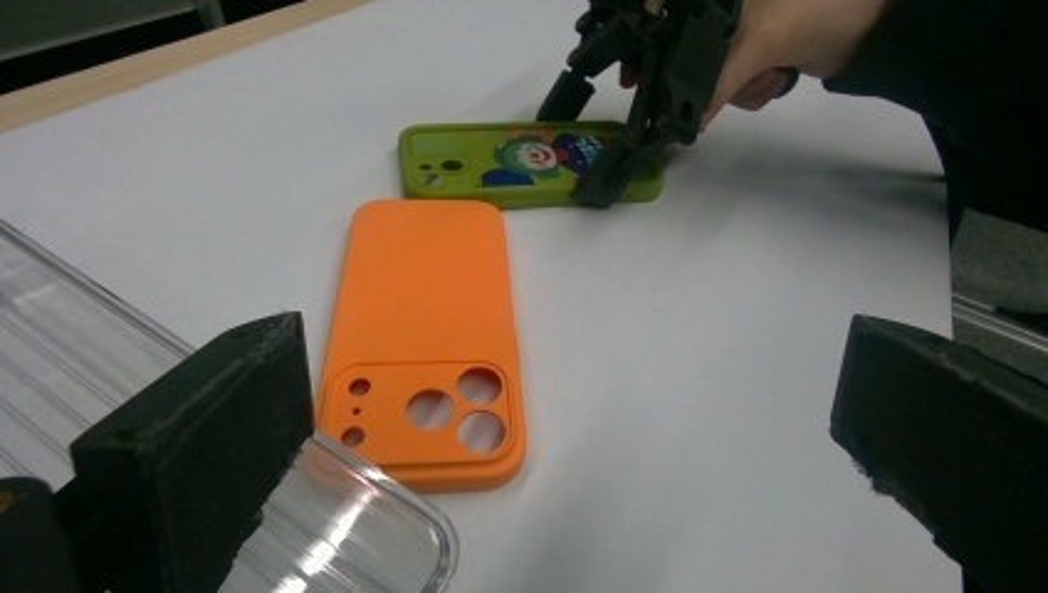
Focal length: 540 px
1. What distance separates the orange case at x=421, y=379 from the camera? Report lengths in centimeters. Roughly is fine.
Estimated at 20 cm.
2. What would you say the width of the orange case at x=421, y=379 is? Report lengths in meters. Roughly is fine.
It measures about 0.07 m.
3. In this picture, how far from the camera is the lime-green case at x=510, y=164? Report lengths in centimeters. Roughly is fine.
The camera is 31 cm from the lime-green case at x=510, y=164.
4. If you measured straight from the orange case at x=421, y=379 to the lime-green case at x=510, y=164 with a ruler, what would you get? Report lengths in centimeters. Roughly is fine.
It comes to 16 cm.
